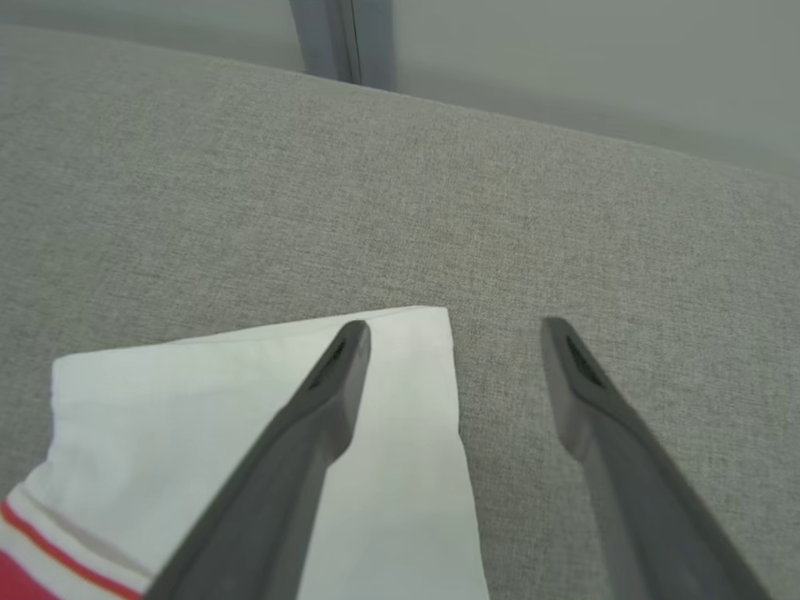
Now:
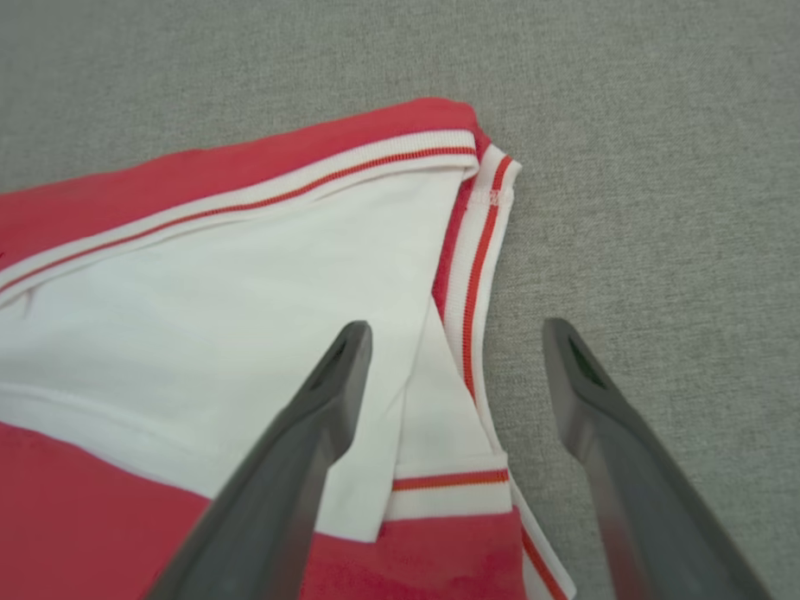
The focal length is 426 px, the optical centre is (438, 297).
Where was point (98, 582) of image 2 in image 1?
out of view
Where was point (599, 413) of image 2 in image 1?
on the gripper
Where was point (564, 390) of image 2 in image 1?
on the gripper
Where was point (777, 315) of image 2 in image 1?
out of view
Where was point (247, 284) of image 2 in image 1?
out of view
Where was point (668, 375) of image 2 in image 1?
out of view
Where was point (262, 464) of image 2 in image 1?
on the gripper
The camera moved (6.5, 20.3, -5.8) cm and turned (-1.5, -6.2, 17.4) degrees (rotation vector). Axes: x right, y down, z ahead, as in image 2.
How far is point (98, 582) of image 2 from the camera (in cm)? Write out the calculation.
Match in image 1: out of view, so can't triangulate
Estimated depth ≈ 14.4 cm
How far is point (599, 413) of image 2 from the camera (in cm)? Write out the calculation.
Match in image 1: it moves with the camera, so can't triangulate
Estimated depth ≈ 7.8 cm
